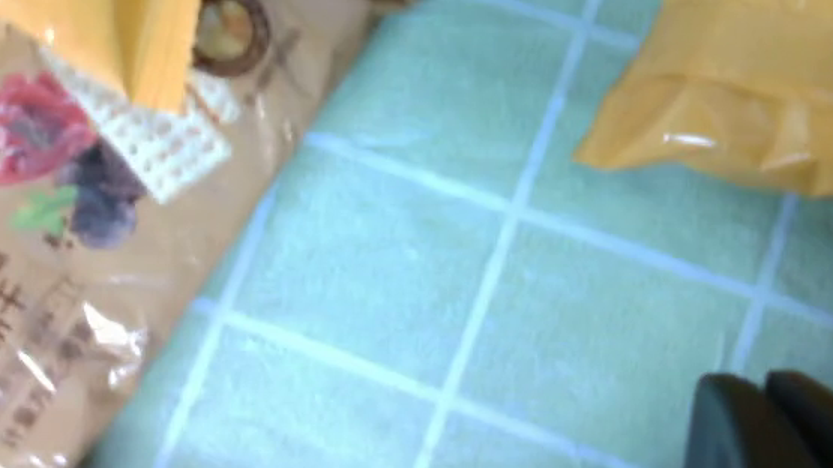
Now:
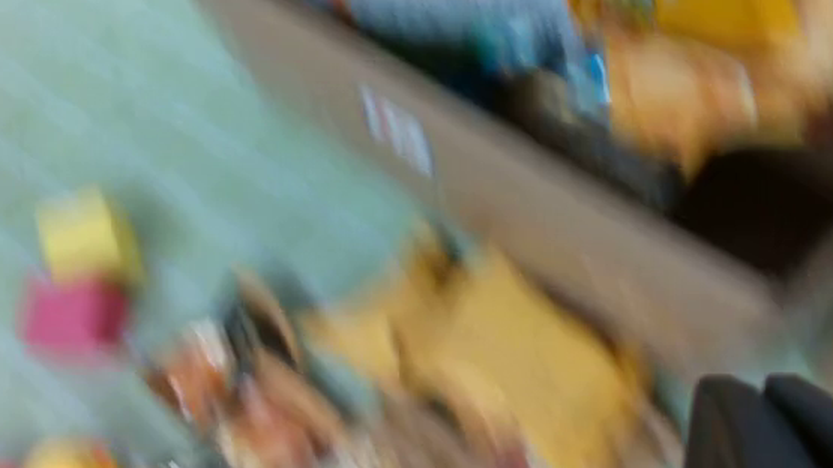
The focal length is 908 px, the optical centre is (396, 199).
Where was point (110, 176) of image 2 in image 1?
out of view
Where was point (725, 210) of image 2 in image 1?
out of view
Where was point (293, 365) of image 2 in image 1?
out of view
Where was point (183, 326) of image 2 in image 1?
out of view
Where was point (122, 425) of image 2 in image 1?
out of view
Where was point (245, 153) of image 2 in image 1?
out of view
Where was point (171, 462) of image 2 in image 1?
out of view
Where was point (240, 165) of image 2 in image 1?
out of view
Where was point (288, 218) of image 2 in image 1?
out of view
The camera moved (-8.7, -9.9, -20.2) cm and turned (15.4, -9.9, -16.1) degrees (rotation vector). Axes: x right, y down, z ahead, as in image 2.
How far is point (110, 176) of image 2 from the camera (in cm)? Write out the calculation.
In image 1: out of view, so can't triangulate
Depth by eye ≈ 50.1 cm
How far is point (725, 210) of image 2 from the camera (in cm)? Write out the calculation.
In image 1: out of view, so can't triangulate
Depth by eye ≈ 43.4 cm
